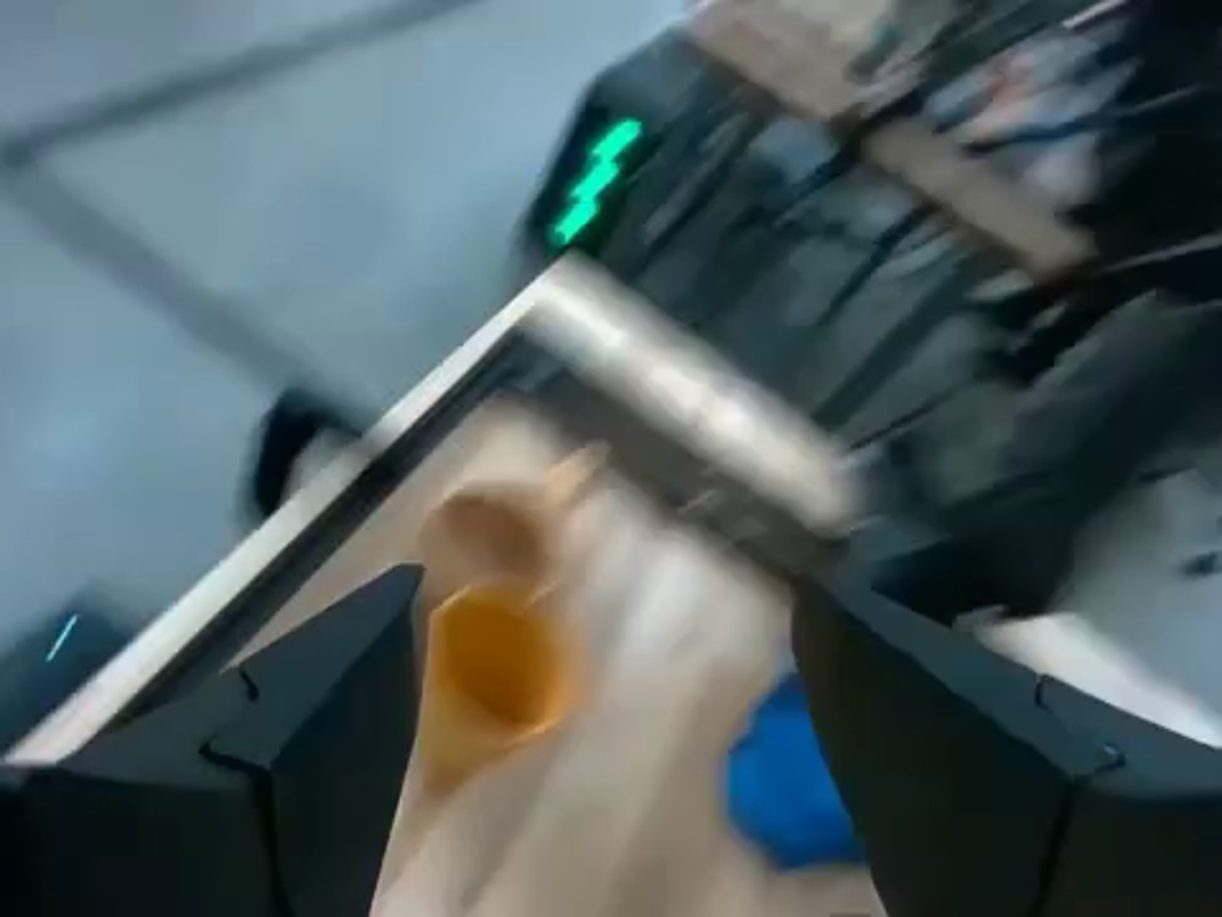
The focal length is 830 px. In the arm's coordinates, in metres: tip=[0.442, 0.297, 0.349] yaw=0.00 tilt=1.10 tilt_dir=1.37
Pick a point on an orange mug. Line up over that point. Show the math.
Orange mug: at (492, 668)
Spot straight below the gripper: below the picture
Error right in the picture ≈ 0.063 m
Error up in the picture ≈ 0.136 m
Picture right, in the arm's axes = (cos(yaw), sin(yaw)) = (cos(0.00), sin(0.00)) = (1.000, 0.000)
Picture up, in the arm's axes = (-sin(yaw), cos(yaw)) = (0.000, 1.000)
Move = error right × picture right + error up × picture up = 0.063 × (1.000, 0.000) + 0.136 × (0.000, 1.000) = (0.063, 0.136) m
New position = tip + move = (0.442, 0.297) + (0.063, 0.136) = (0.505, 0.433) m
Length of the move = √(0.063² + 0.136²) = 0.150 m
Already lined up (within 0.02 m)? 0.150 ≥ 0.02, so no
